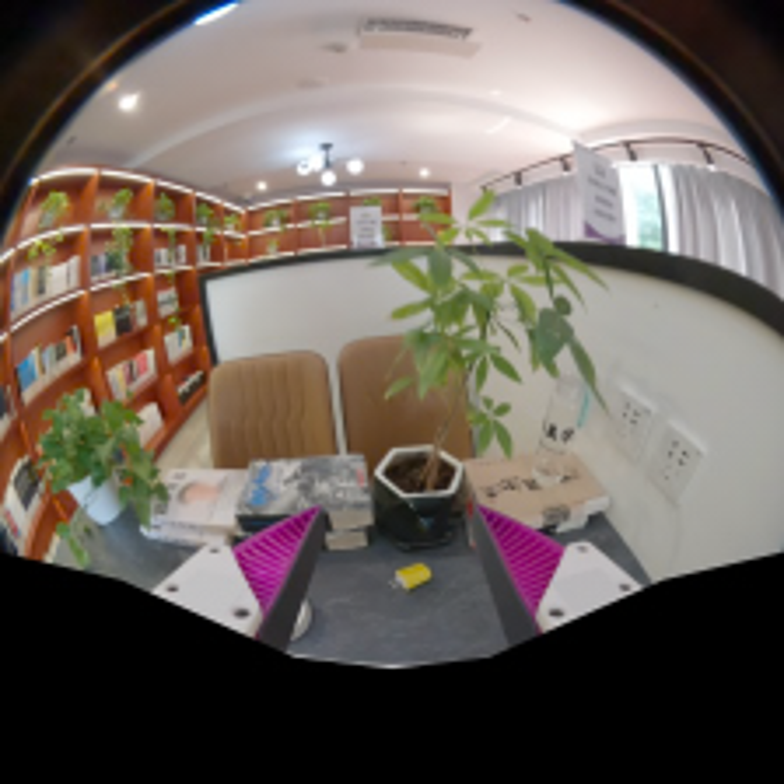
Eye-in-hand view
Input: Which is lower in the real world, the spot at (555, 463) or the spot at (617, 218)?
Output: the spot at (555, 463)
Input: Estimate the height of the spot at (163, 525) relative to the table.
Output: 29 mm
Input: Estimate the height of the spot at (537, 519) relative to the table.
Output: 43 mm
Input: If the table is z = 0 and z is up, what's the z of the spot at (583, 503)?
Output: 46 mm
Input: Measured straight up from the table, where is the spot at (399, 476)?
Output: 71 mm
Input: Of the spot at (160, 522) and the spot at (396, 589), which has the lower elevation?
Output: the spot at (396, 589)
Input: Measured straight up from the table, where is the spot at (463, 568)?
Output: 0 mm
